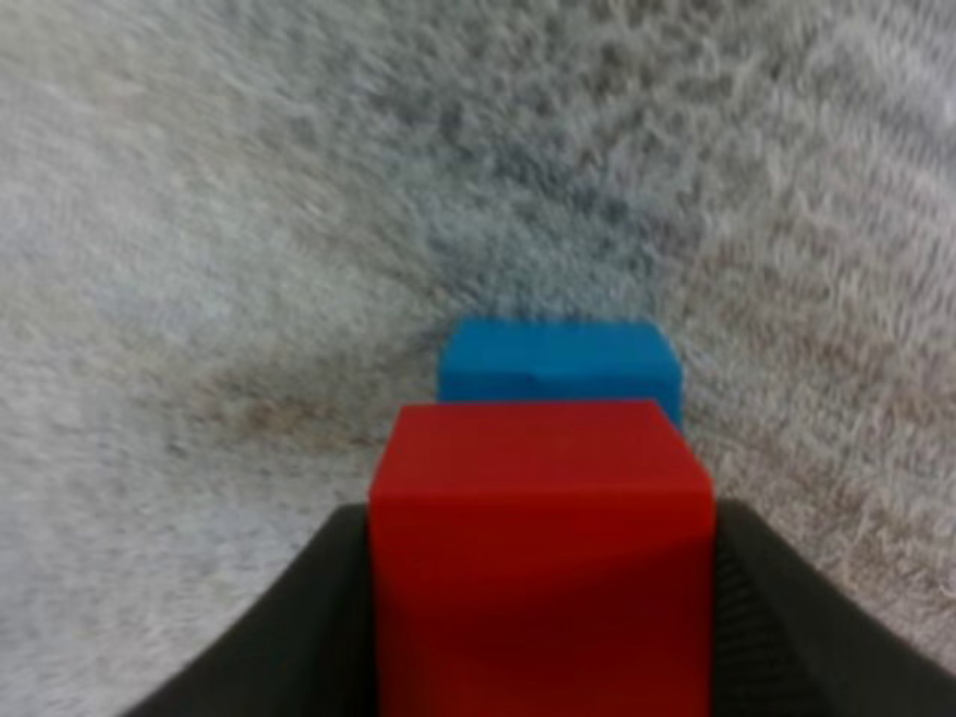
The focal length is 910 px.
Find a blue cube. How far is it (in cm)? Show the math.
Pixel: (560, 363)
Edge pixels: (441, 349), (681, 376)
Size in the image = sqrt((681 - 441)**2 + (376 - 349)**2) = 242 px
True size ~ 4.1 cm
Depth = focal length * true size / size in the image = 910 * 4.1 / 242 = 15.4 cm
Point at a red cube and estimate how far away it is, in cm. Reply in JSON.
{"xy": [541, 554], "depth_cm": 11.1}
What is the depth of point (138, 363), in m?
0.189
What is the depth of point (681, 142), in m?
0.175
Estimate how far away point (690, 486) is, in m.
0.112
